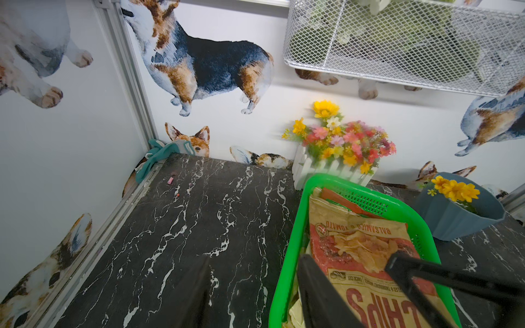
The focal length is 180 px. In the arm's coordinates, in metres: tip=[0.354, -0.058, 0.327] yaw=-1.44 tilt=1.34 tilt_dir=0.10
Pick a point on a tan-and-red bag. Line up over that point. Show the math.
Tan-and-red bag: at (366, 255)
Going straight down, the gripper lands: below the picture
Offset right in the picture ~ 0.235 m
Offset up in the picture ~ 0.113 m
Picture right, in the arm's axes = (cos(yaw), sin(yaw)) = (cos(-1.44), sin(-1.44)) = (0.130, -0.991)
Picture up, in the arm's axes = (-sin(yaw), cos(yaw)) = (0.991, 0.130)
Move = offset right * picture right + offset up * picture up = 0.235 * (0.130, -0.991) + 0.113 * (0.991, 0.130) = (0.143, -0.218) m
New position = tip + move = (0.354, -0.058) + (0.143, -0.218) = (0.497, -0.276) m
Length of the move = sqrt(0.143**2 + (-0.218)**2) = 0.261 m
Lined up before moving (within 0.02 m)? 0.261 >= 0.02, so no
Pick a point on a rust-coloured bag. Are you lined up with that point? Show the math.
Rust-coloured bag: at (337, 197)
Going straight down, the gripper lands: below the picture
Offset right in the picture ~ 0.227 m
Offset up in the picture ~ 0.245 m
Picture right, in the arm's axes = (cos(yaw), sin(yaw)) = (cos(-1.44), sin(-1.44)) = (0.130, -0.991)
Picture up, in the arm's axes = (-sin(yaw), cos(yaw)) = (0.991, 0.130)
Move = offset right * picture right + offset up * picture up = 0.227 * (0.130, -0.991) + 0.245 * (0.991, 0.130) = (0.272, -0.193) m
New position = tip + move = (0.354, -0.058) + (0.272, -0.193) = (0.626, -0.251) m
Length of the move = sqrt(0.272**2 + (-0.193)**2) = 0.334 m
Lined up (within 0.02 m)? 0.334 >= 0.02, so no
